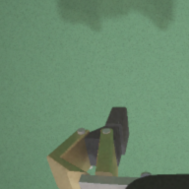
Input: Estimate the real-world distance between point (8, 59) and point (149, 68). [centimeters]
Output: They're about 22.2 cm apart.
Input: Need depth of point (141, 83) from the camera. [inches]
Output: The depth is 12.1 in.
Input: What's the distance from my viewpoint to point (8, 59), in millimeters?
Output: Roughly 359 mm.
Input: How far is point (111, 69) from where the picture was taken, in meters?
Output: Roughly 0.312 m.
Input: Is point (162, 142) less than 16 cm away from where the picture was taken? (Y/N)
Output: N
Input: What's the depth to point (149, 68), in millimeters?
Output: The camera is 295 mm from point (149, 68).
